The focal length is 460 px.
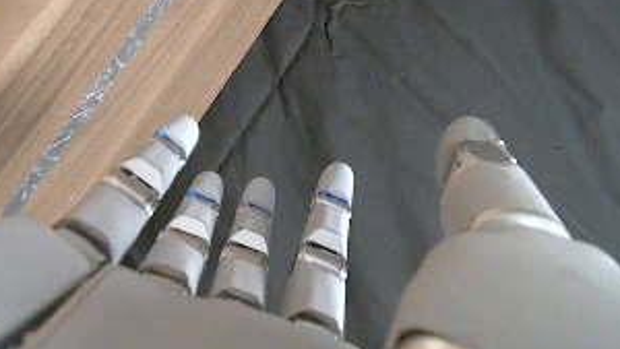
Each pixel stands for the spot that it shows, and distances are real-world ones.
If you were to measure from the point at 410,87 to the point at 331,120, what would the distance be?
0.117 meters

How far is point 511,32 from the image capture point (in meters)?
0.671

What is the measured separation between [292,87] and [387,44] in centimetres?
14.2

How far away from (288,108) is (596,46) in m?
0.469

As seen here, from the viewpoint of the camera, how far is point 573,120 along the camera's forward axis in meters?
0.673

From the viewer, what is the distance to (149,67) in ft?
1.041

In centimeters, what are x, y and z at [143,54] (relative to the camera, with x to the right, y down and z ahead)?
(-11.0, -7.2, 29.7)

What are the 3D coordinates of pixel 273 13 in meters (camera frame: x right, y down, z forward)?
(-0.048, -0.186, 0.584)

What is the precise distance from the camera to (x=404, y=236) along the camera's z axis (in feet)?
1.898

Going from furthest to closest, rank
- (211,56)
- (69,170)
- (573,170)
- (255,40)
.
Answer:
(573,170), (255,40), (211,56), (69,170)

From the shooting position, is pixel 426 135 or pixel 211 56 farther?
pixel 426 135

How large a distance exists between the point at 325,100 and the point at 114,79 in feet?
1.097

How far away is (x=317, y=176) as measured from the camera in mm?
562

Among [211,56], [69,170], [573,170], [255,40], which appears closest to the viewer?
[69,170]

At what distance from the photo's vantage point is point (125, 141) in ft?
1.151

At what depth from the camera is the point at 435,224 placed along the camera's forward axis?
0.592 metres

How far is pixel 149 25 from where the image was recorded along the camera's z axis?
11.21 inches

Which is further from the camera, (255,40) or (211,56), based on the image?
(255,40)

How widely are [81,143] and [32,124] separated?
0.206 feet

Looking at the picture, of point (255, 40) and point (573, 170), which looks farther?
point (573, 170)

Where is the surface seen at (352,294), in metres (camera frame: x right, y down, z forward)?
(0.049, 0.134, 0.550)

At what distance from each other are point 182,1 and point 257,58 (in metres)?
0.260

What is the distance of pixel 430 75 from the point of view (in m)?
0.626
